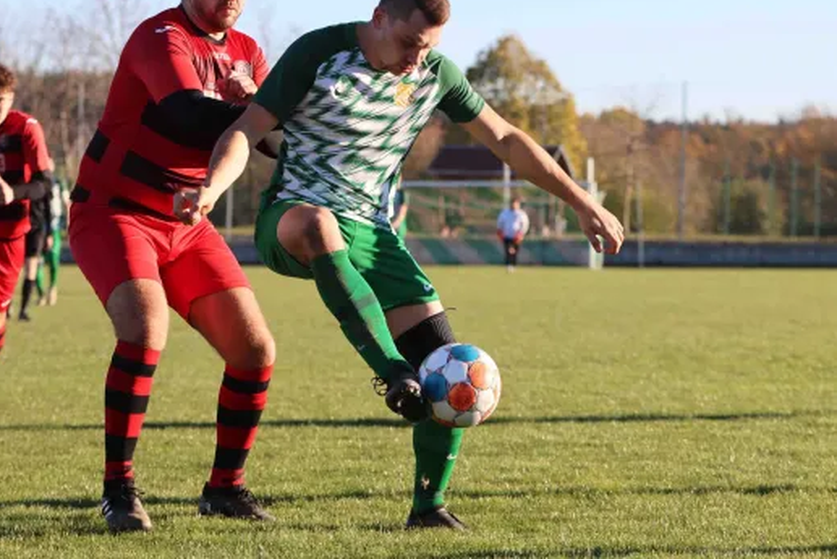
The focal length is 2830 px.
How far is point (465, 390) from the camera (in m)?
9.84
